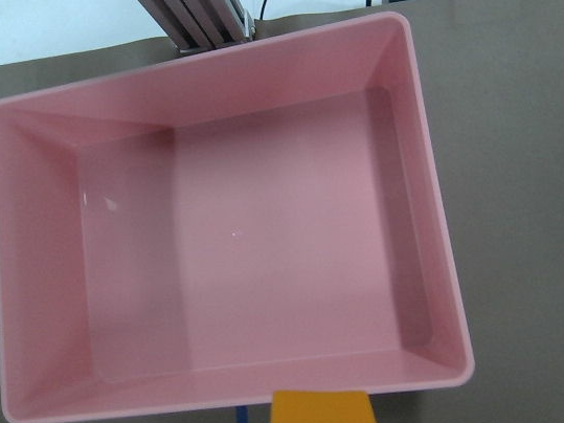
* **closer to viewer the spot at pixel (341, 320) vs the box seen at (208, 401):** the box seen at (208, 401)
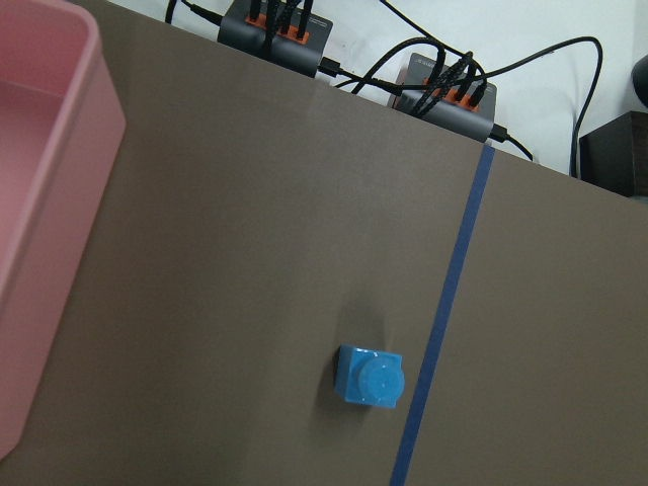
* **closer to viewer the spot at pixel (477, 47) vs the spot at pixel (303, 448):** the spot at pixel (303, 448)
